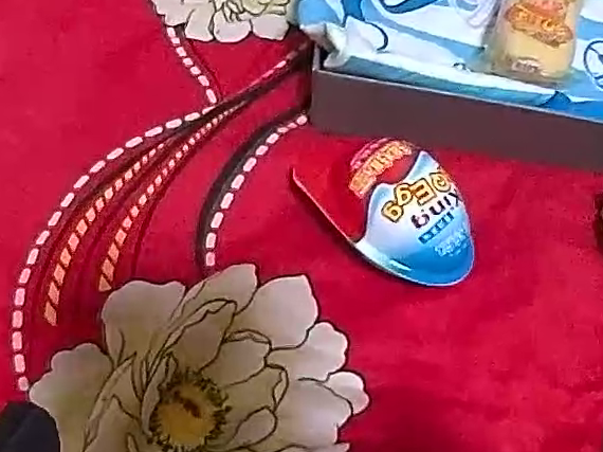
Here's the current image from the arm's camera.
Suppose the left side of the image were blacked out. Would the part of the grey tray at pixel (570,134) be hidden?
no
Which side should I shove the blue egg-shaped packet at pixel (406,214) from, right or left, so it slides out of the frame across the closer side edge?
left
